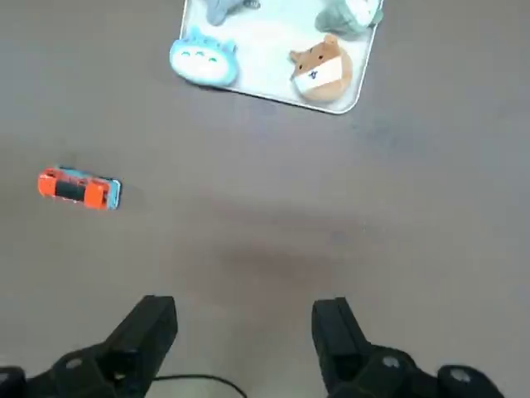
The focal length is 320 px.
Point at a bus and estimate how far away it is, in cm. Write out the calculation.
Position in the image: (79, 187)
Opposite edges: (75, 201), (83, 171)
Size in pixels = sqrt((83 - 75)^2 + (201 - 171)^2) = 31 px
Physical size ≈ 5.5 cm
Depth = focal length * physical size / size in pixels = 320 * 5.5 / 31 = 56.8 cm
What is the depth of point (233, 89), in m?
0.534
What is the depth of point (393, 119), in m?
0.538
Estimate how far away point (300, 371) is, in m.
0.622
